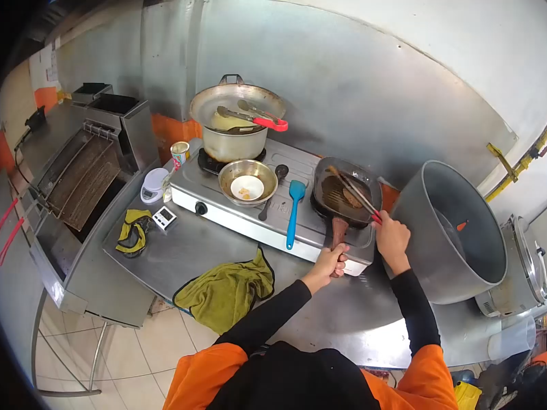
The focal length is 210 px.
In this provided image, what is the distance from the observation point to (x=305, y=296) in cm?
40.7

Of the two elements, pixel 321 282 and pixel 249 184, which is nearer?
pixel 321 282

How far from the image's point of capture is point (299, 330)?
0.525 meters

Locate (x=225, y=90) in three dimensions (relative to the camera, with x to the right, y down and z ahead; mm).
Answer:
(-180, -394, 643)

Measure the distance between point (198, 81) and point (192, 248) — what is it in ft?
2.305

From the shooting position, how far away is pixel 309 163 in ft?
2.509

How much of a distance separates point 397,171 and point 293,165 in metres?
0.462

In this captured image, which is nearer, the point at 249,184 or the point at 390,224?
the point at 390,224

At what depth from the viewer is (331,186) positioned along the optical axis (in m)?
0.683

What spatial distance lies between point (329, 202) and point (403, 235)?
262 mm

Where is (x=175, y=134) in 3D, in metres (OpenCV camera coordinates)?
(-0.516, -0.362, 0.968)

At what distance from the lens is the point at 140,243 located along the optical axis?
576mm

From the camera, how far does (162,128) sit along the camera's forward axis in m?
0.962

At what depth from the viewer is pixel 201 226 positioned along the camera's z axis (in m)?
0.665

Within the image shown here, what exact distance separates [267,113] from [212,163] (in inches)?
11.03

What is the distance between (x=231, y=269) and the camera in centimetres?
58.1

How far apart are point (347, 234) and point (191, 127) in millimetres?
856

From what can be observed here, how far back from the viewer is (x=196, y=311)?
0.502 metres

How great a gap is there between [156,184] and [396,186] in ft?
3.324

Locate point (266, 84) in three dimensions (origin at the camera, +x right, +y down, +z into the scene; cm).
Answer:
(-4.0, -45.8, 70.9)
